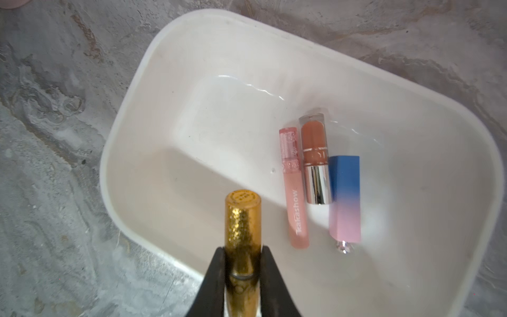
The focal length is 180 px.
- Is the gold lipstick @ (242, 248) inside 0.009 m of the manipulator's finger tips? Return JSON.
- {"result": false}
